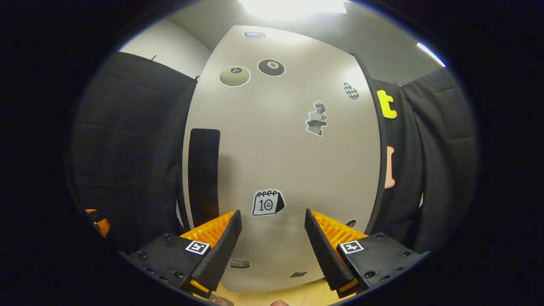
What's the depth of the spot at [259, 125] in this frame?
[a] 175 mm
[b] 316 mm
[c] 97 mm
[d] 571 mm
a
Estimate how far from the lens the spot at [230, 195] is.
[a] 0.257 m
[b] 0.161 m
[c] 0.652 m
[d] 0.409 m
b
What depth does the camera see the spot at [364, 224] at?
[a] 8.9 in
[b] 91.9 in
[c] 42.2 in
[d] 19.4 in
a
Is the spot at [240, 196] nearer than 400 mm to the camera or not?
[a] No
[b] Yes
b
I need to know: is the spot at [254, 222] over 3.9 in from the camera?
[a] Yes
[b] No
a
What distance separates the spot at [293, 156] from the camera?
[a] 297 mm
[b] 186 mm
b
